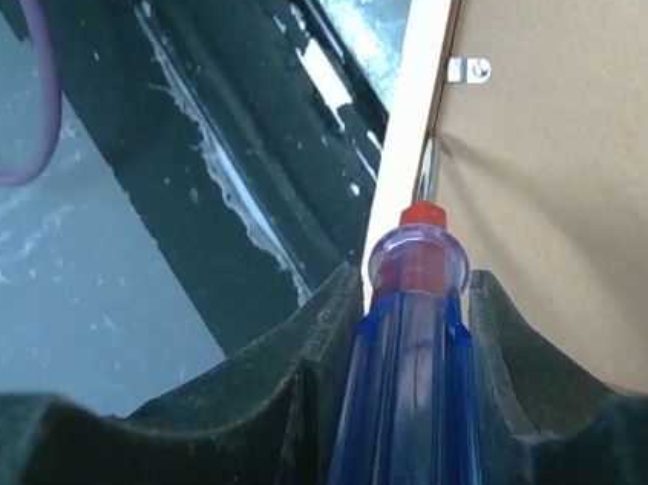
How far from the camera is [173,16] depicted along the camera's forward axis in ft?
0.972

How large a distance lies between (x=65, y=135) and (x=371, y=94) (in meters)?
0.154

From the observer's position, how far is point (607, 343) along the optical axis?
232mm

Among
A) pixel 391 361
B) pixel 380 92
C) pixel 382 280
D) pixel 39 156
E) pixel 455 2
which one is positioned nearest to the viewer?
pixel 391 361

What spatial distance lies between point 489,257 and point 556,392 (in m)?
0.173

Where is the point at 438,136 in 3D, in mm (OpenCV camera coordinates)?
(43, -39, 244)

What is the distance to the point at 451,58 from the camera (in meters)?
0.235

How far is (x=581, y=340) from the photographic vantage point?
9.29 inches

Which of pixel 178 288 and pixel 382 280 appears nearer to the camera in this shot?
pixel 382 280

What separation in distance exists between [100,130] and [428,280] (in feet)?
0.748

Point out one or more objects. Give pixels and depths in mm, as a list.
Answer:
- small clip [471, 69]: 233 mm

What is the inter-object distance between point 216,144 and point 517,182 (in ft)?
0.436

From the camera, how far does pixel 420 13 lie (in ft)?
0.757

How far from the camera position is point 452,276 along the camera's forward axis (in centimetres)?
14.4

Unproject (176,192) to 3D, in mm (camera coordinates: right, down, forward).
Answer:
(-64, -23, 311)

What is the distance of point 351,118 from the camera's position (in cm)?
27.1

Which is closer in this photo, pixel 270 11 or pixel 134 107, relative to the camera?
pixel 270 11

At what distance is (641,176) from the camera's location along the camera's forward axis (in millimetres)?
215
